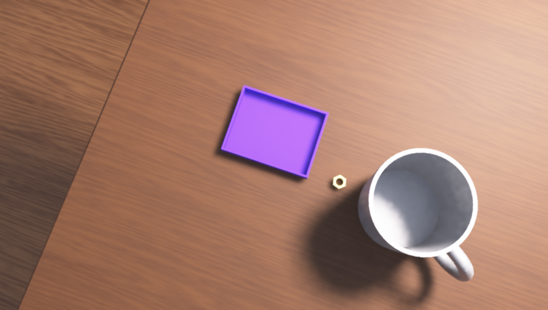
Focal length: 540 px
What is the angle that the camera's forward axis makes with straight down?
9 deg.

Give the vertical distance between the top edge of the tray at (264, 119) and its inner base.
0.008 meters.

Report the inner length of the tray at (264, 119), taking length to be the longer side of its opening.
0.069 meters.

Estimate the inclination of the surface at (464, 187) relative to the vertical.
2 deg.

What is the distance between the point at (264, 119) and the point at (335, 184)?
0.078 meters.

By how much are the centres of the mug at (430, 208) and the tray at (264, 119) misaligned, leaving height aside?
0.117 meters.

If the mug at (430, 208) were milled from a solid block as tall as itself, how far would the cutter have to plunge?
0.066 meters.

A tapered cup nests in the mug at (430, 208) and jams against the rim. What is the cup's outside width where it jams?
0.068 meters.

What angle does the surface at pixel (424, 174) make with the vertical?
5 deg.

